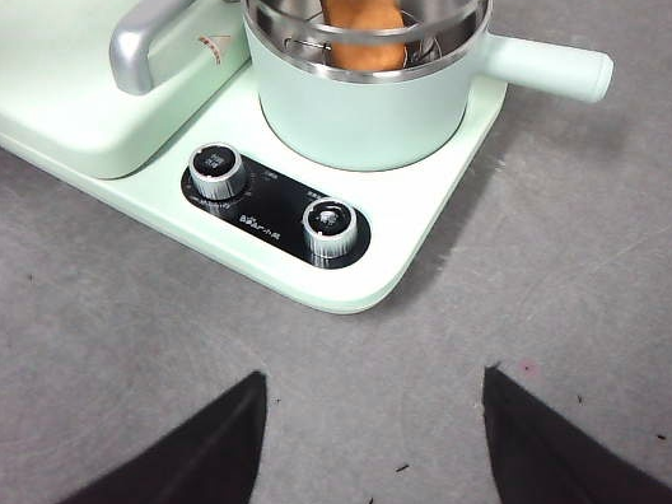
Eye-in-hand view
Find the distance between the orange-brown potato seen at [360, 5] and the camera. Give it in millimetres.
approx. 357 millimetres

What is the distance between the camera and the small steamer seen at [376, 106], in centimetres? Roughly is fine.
approx. 34 centimetres

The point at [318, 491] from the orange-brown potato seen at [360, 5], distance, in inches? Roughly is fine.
approx. 12 inches

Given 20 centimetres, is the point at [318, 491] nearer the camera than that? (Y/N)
N

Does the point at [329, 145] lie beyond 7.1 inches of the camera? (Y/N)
Y

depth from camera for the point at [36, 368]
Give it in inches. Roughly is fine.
approx. 15 inches

